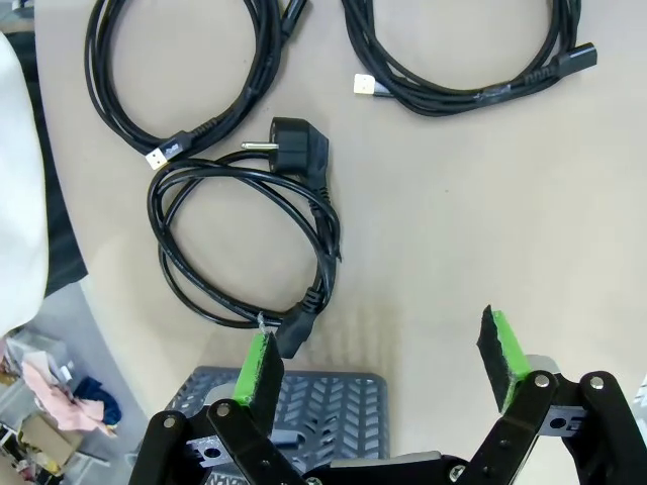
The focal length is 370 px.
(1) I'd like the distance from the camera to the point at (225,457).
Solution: About 0.088 m
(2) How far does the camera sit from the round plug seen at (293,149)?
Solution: About 0.217 m
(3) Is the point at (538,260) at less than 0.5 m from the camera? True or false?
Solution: True
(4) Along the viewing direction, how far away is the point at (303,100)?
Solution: About 0.233 m
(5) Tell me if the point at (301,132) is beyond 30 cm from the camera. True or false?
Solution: False
